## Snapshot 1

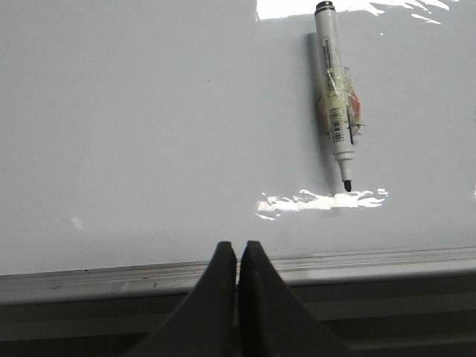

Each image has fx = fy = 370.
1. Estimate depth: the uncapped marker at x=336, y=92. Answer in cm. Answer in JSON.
{"answer_cm": 25.1}
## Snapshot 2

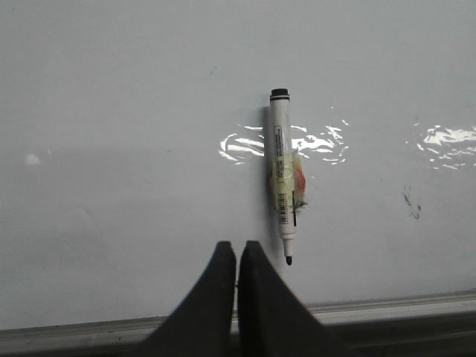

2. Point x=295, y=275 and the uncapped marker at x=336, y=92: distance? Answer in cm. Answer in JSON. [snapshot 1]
{"answer_cm": 12.8}
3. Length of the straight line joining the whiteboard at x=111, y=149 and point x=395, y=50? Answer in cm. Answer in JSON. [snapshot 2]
{"answer_cm": 24.4}
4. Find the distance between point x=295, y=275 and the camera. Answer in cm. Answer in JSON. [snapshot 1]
{"answer_cm": 25.2}
